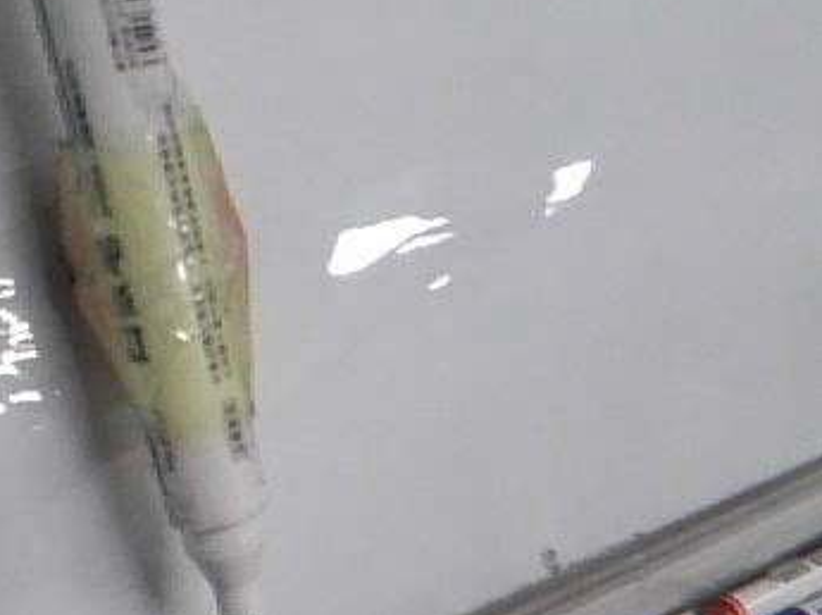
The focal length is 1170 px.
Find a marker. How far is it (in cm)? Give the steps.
Pixel: (153, 237)
Endpoints: (75, 287), (243, 250)
Size in pixels = √((243 - 75)² + (287 - 250)²) = 172 px
Real size ≈ 2.6 cm
Distance = focal length · real size / size in pixels = 1170 · 2.6 / 172 = 17.7 cm
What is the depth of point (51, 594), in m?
0.187
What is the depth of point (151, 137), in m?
0.160
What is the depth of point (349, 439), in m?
0.215
